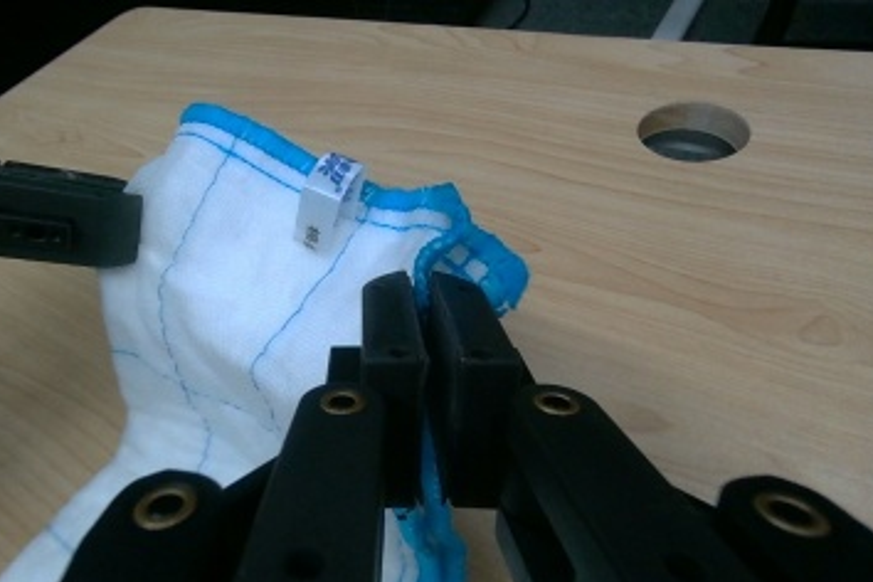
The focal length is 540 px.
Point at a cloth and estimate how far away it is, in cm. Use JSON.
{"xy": [233, 304], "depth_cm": 14.1}
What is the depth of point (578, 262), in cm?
23.5
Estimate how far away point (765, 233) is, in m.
0.224
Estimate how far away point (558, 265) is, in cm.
23.6
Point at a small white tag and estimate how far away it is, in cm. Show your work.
Pixel: (331, 191)
Edges: (306, 242), (348, 158)
Apparent size = √((348 - 306)² + (242 - 158)²) = 94 px
True size ≈ 2.2 cm
Depth = focal length · true size / apparent size = 540 · 2.2 / 94 = 12.6 cm
